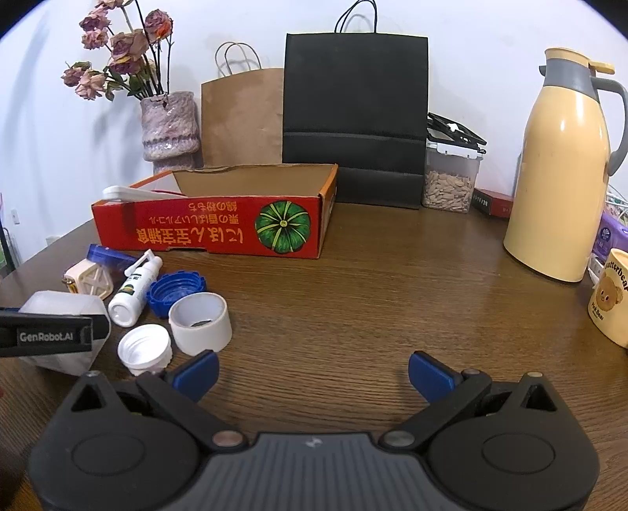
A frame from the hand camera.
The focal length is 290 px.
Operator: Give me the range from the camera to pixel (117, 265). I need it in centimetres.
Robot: It's roughly 24.2 centimetres from the lens.
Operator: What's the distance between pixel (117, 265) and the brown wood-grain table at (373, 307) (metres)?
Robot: They're about 0.248 metres apart.
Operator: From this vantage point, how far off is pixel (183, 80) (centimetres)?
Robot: About 52.0 centimetres.
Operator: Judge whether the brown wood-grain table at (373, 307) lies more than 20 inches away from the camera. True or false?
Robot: false
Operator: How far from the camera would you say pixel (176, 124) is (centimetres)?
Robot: Roughly 48.6 centimetres from the viewpoint.
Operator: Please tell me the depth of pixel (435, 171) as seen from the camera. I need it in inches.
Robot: 18.0 inches or so.
